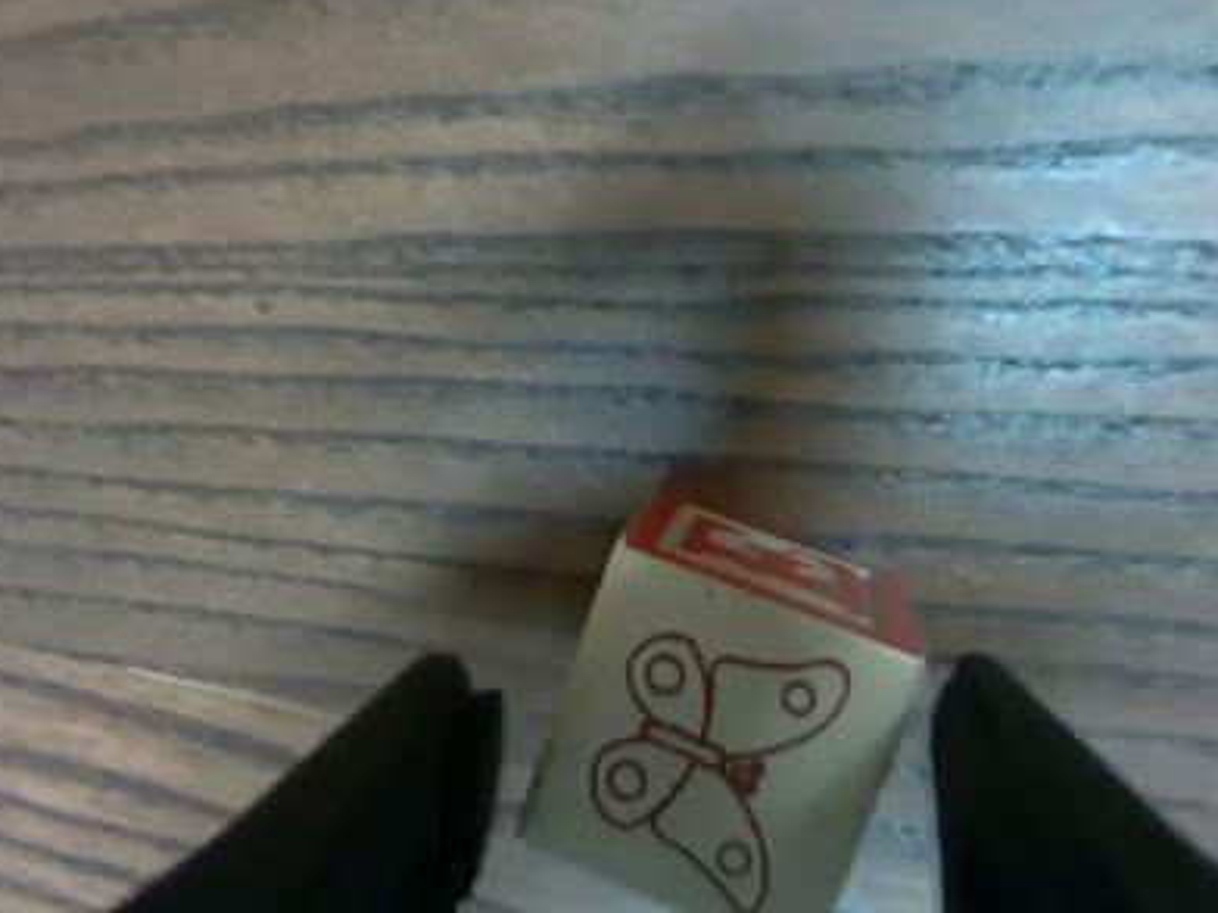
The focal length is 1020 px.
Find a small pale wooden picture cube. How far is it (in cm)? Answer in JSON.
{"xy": [749, 674], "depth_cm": 9.0}
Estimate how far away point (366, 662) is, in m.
0.126
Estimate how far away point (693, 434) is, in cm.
12.0
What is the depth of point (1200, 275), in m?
0.112
